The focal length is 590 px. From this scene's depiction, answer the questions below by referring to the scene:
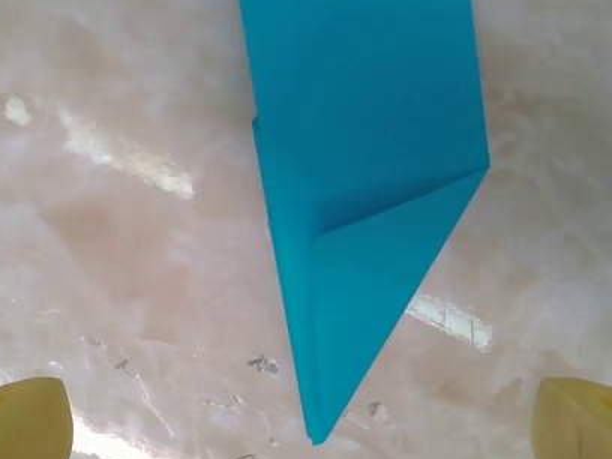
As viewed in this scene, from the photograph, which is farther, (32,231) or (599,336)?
(599,336)

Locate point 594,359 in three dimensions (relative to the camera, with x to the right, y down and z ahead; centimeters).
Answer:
(12.3, 5.5, 25.6)

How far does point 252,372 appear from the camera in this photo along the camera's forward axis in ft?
0.779

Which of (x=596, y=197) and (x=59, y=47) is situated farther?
(x=596, y=197)

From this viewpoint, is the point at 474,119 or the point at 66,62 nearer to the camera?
the point at 66,62

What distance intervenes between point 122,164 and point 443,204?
0.424ft

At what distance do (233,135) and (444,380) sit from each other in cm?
13.2

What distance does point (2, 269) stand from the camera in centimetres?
22.2

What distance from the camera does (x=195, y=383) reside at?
23.5 cm

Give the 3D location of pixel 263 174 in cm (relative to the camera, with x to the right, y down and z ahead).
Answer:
(-1.7, -2.2, 23.3)

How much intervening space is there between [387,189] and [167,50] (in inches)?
4.07

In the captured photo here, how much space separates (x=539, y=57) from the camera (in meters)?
0.245

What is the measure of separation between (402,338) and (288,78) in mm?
114

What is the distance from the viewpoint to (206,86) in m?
0.228

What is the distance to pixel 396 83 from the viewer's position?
0.237 metres

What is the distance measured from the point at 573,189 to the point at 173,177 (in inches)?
6.58

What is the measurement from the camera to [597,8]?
0.247 m

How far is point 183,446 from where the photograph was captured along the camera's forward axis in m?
0.236

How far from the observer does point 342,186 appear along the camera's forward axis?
23.7 cm

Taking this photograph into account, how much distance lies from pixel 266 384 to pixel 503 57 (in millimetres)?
166

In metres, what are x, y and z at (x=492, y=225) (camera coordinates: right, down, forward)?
(0.078, -0.002, 0.247)
